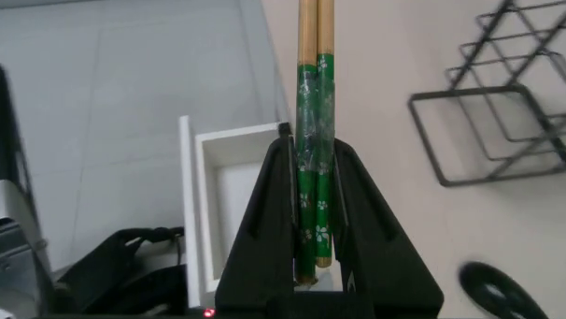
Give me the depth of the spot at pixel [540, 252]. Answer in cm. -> roughly 24.3 centimeters
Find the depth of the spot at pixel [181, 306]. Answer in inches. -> roughly 31.6 inches
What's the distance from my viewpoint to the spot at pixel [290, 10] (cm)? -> roughly 35.8 centimeters
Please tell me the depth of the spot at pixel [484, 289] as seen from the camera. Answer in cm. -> roughly 21.9 centimeters
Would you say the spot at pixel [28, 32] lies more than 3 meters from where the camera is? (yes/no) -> no
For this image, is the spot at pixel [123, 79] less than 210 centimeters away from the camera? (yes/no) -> yes
